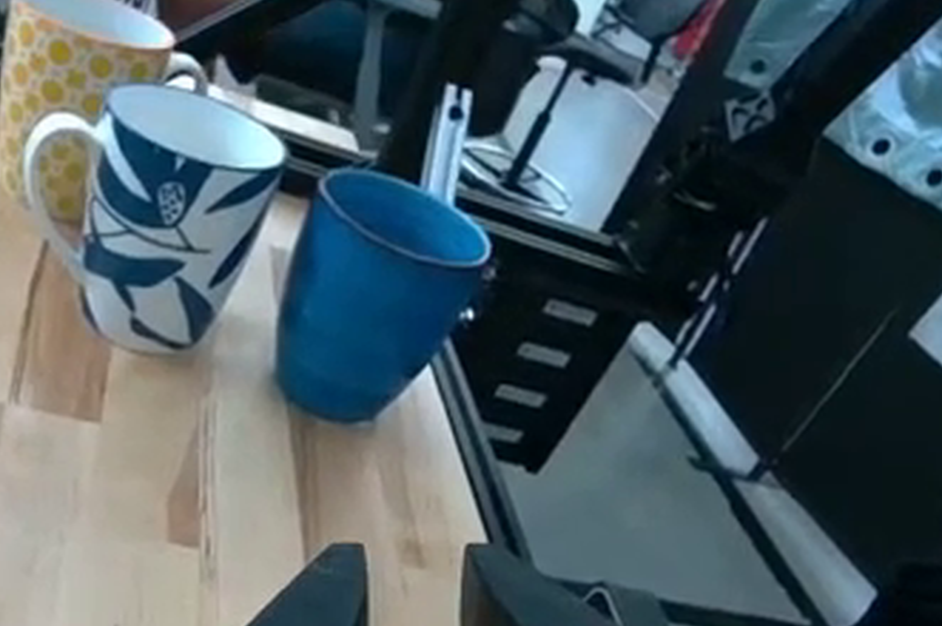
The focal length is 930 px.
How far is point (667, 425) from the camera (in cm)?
269.0
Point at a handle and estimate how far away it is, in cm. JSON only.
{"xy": [61, 123], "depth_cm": 39.1}
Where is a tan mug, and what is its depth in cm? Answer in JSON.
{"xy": [86, 46], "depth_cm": 45.9}
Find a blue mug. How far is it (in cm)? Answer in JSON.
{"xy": [388, 257], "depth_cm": 39.9}
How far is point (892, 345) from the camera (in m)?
2.209
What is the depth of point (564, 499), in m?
2.172
